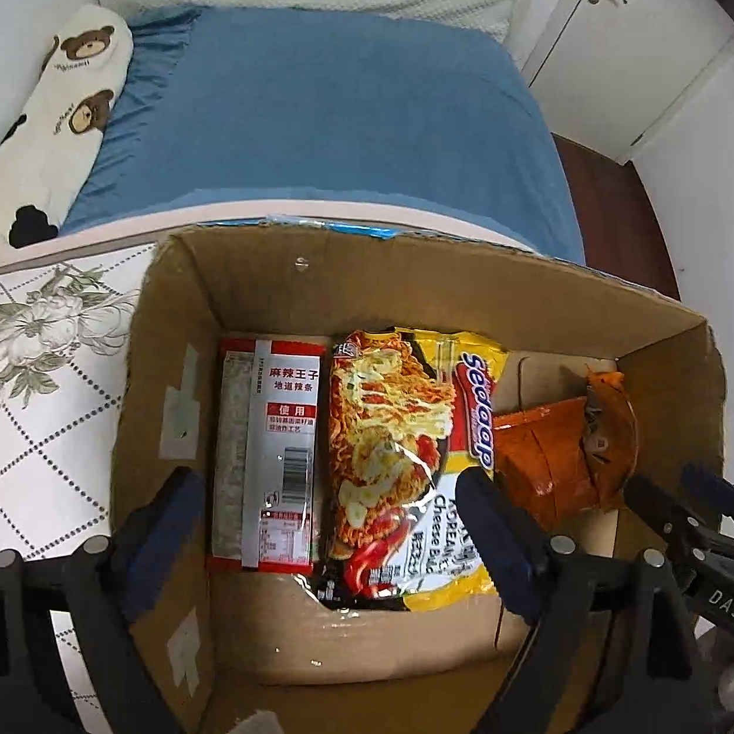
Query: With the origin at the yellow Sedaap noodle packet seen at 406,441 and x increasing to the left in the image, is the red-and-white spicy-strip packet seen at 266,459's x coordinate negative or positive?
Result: positive
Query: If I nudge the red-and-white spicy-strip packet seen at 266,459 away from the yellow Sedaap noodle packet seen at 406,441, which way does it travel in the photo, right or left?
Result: left
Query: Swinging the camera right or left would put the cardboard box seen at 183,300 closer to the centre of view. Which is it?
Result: left
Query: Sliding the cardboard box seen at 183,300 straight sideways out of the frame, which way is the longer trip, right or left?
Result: right
